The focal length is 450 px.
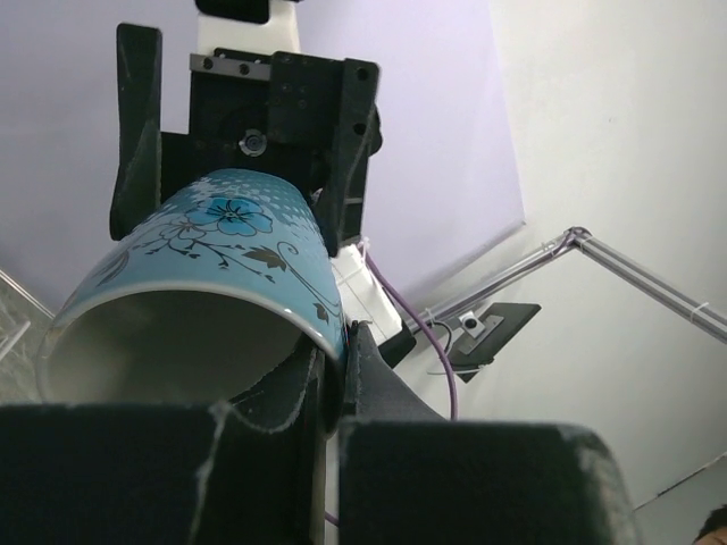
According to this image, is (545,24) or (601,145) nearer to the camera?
(545,24)

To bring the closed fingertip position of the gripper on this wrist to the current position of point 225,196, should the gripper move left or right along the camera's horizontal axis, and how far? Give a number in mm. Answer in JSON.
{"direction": "left", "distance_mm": 35}

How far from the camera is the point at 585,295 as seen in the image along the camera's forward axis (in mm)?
1284

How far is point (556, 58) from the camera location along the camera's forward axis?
0.87 metres

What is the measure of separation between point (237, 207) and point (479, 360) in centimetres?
79.4

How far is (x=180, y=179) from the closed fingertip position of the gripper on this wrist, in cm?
16.1

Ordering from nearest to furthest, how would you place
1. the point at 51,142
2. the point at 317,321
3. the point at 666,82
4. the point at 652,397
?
the point at 317,321, the point at 51,142, the point at 666,82, the point at 652,397

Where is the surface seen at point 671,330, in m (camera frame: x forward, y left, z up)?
(1.543, -1.087, -0.195)

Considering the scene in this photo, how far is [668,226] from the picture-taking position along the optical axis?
1.27 m

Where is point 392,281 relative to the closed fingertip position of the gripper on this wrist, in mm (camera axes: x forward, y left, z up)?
(839, -73, 5)

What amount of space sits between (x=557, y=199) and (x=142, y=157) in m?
1.04

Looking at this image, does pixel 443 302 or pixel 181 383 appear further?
pixel 443 302

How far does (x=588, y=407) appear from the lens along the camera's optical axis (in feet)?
5.27

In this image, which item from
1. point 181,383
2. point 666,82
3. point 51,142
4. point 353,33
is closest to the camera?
point 181,383

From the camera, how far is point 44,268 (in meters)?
0.70

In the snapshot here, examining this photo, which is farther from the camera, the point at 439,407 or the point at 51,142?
the point at 439,407

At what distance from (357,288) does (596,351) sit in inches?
50.23

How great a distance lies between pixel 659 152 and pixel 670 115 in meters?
0.09

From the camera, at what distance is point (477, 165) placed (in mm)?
924

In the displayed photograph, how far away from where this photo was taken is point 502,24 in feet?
2.62

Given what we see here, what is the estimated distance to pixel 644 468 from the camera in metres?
2.08

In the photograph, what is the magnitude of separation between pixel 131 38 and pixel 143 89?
0.03m

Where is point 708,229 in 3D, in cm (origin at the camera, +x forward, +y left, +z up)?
(135.0, -106.3, 14.0)

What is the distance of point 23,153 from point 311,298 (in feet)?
2.33

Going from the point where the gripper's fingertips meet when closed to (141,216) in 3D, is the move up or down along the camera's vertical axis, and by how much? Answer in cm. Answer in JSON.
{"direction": "up", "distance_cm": 4.5}

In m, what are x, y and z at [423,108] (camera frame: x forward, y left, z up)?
(0.814, -0.112, 0.307)

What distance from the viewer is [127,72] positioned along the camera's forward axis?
0.721ft
